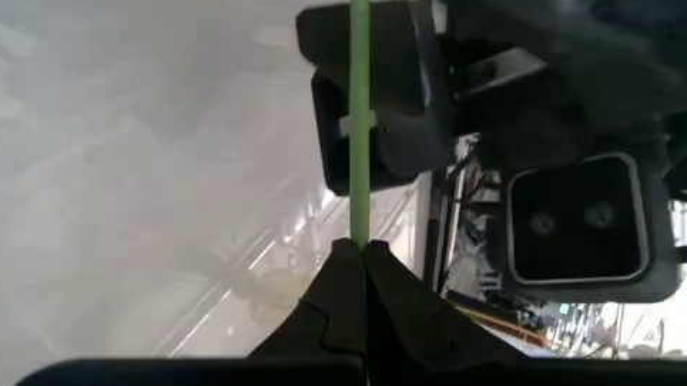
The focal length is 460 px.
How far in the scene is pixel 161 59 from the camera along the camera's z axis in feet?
0.55

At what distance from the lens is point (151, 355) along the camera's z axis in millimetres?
208

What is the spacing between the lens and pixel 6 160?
12.6 cm

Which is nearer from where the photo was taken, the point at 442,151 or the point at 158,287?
the point at 442,151

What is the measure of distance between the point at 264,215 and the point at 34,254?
0.14 meters

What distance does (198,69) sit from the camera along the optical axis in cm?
18.7

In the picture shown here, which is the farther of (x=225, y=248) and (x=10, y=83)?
(x=225, y=248)

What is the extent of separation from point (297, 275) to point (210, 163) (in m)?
0.14

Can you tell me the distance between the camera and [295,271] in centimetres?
32.4

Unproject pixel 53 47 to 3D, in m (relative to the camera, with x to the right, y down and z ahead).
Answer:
(-0.087, -0.043, 0.130)

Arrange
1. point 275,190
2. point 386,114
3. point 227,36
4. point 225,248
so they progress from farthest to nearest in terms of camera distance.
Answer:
point 275,190
point 225,248
point 227,36
point 386,114

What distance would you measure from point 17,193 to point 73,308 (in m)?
0.05

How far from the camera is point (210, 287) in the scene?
0.24 meters

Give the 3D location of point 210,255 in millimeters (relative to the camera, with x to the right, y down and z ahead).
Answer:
(-68, 32, 229)

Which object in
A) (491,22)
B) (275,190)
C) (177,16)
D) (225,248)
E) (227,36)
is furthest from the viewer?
(275,190)

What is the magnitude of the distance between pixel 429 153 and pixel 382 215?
0.30 metres

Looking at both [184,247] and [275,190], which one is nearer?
[184,247]

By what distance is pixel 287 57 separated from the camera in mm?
244

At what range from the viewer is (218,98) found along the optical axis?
0.670 ft

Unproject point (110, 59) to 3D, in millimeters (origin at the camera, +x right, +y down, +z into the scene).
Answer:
(-79, -45, 149)

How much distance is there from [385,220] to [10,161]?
374mm

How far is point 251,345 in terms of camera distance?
0.30 metres

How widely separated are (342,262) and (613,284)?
0.12 m
